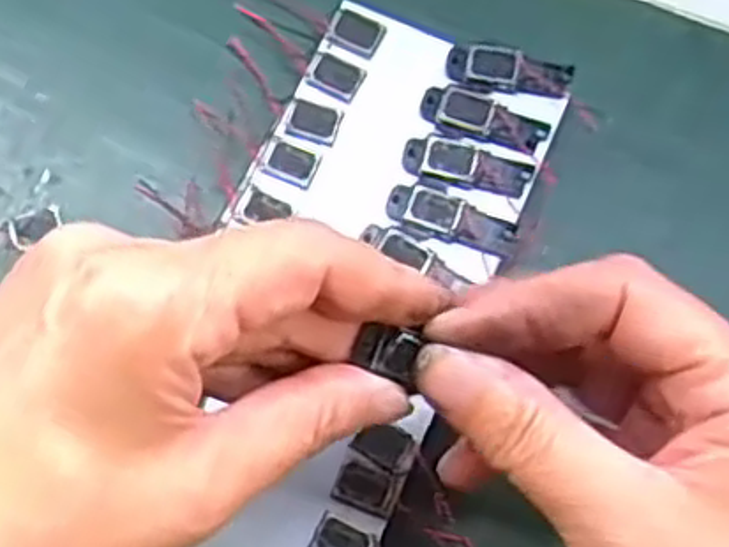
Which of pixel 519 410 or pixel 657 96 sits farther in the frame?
pixel 657 96

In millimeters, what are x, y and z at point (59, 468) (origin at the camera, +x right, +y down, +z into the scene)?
(-59, 38, 201)

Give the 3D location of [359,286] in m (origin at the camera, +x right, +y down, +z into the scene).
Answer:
(-0.001, 0.003, 0.229)

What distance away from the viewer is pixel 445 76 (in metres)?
0.339

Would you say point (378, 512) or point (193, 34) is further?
point (193, 34)

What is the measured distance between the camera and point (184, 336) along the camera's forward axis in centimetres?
20.2

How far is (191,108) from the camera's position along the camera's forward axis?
0.343 metres

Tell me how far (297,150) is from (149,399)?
5.61 inches

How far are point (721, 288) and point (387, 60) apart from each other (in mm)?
136

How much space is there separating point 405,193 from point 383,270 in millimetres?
96

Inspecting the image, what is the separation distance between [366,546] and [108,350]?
0.131 meters

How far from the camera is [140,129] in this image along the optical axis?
34.2cm

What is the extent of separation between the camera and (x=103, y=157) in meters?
0.340

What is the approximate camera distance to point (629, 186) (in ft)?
1.213

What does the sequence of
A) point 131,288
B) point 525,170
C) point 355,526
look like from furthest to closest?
point 525,170 > point 355,526 > point 131,288

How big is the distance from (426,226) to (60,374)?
0.152 meters

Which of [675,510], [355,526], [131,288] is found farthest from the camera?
[355,526]

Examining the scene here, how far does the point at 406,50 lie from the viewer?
342 mm

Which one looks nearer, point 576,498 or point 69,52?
point 576,498

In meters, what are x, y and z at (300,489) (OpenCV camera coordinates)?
(-0.018, 0.062, 0.303)

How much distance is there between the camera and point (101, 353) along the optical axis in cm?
19.7

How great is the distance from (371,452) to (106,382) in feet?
0.402

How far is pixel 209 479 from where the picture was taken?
0.220 m
